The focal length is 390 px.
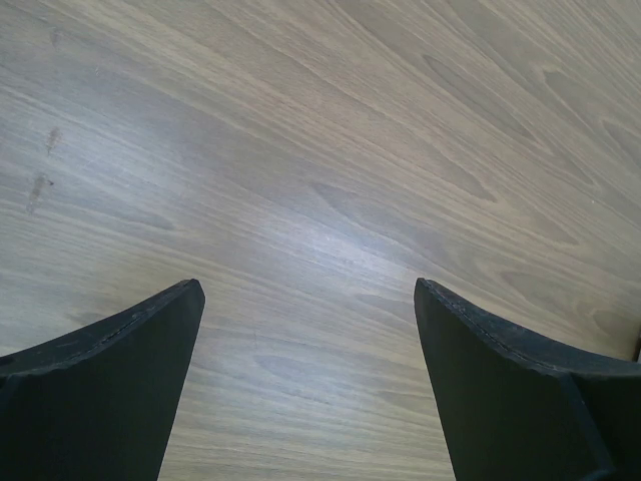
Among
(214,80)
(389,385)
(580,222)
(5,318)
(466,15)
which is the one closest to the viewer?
(5,318)

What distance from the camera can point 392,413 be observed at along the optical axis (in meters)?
0.33

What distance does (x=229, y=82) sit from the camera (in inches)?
10.63

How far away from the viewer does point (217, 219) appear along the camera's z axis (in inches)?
10.62

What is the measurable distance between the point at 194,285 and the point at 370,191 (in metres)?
0.20

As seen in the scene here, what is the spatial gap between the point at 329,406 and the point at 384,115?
0.24 m

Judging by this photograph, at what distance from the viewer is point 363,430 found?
1.058 feet

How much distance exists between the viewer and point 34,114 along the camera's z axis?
22.5cm

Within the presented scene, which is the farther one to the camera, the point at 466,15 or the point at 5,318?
the point at 466,15

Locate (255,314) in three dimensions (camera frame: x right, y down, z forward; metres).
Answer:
(-0.049, 0.049, 0.283)

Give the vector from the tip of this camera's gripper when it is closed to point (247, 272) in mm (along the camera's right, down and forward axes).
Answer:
(-48, 2, 130)

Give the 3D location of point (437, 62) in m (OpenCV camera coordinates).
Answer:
(0.101, -0.162, 0.344)

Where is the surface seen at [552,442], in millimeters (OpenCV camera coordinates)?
(39, 33, 65)

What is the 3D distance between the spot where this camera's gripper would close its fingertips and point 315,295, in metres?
0.15

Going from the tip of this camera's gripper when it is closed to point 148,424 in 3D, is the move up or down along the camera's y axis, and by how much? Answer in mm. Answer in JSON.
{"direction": "down", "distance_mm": 32}

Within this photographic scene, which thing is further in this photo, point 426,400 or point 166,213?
point 426,400

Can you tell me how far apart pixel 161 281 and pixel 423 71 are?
272 mm

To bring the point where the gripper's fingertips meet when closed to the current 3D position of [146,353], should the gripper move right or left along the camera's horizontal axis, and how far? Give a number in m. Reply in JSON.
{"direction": "left", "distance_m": 0.042}

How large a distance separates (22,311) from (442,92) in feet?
1.15

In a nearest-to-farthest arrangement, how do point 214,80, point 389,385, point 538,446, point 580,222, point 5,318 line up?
point 538,446 < point 5,318 < point 214,80 < point 389,385 < point 580,222

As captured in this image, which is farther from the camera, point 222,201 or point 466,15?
point 466,15

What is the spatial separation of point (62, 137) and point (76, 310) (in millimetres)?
104

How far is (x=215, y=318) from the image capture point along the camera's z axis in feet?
0.89

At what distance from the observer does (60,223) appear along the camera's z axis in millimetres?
232

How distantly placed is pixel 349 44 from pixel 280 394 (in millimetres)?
275

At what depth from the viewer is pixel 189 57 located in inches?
10.19

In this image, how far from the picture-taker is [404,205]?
0.33 metres
